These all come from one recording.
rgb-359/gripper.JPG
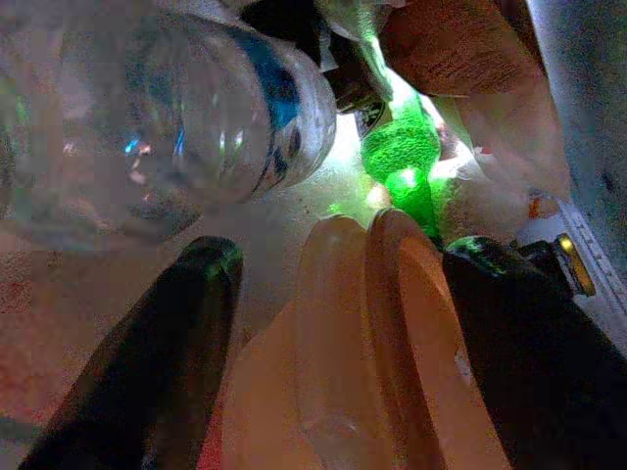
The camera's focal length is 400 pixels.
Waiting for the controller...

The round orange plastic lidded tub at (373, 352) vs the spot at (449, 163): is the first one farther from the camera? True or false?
false
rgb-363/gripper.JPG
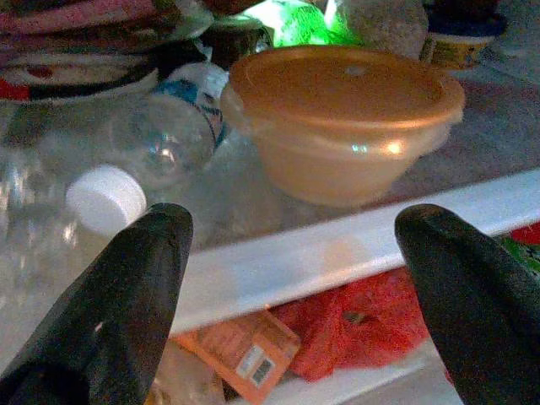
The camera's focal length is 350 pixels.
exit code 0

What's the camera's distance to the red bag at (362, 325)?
31.3 cm
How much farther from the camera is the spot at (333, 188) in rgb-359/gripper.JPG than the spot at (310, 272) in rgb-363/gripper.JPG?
18.2 cm
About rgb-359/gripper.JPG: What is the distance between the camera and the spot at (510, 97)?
25.2 cm
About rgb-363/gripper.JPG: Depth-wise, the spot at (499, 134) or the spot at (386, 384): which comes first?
the spot at (499, 134)
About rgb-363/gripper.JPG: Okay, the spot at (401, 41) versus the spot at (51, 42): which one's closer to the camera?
the spot at (51, 42)
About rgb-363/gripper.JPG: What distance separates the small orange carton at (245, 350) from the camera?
29.5 cm
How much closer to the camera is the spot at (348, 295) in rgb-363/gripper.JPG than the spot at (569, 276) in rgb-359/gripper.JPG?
7.0 cm
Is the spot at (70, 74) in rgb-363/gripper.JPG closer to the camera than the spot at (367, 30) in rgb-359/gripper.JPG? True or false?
false
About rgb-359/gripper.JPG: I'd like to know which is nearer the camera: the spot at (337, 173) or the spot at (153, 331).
the spot at (153, 331)
